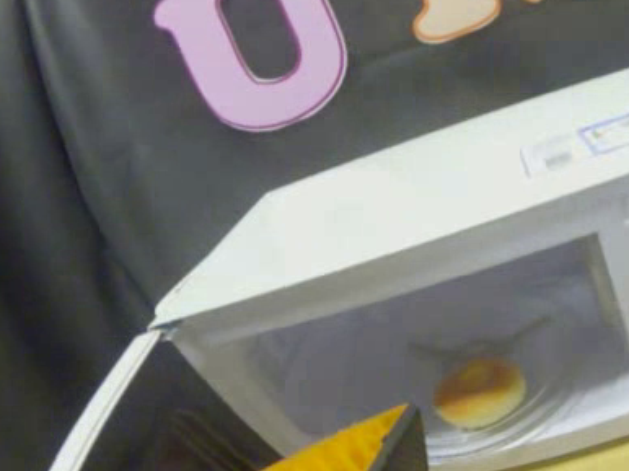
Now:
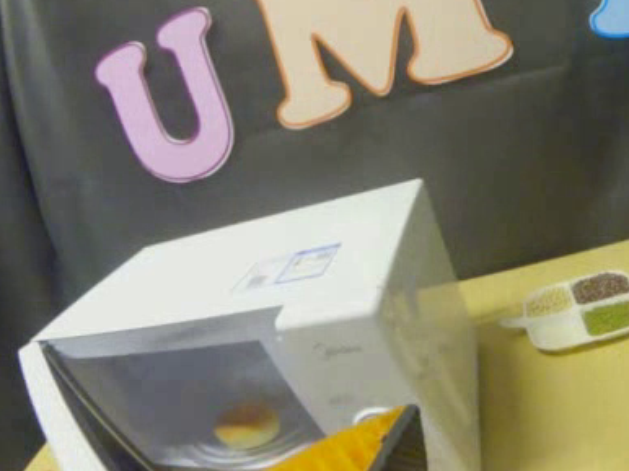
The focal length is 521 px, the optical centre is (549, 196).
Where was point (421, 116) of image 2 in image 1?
[569, 26]
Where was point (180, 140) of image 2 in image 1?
[271, 79]
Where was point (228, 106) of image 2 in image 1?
[341, 29]
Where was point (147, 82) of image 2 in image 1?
[227, 15]
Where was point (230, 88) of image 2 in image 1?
[343, 8]
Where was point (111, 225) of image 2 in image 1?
[183, 192]
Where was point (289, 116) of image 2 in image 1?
[427, 29]
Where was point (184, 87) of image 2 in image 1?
[281, 13]
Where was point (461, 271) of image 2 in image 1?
hidden
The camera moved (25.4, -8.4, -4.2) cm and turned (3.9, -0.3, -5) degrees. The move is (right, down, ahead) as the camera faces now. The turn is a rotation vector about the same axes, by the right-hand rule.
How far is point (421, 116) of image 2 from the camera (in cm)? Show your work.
Same point in image 1: (569, 26)
Lens distortion: too large to triangulate
Depth by eye ≈ 75.0 cm
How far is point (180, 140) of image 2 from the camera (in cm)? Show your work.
Same point in image 1: (271, 79)
Lens distortion: too large to triangulate
Depth by eye ≈ 72.3 cm
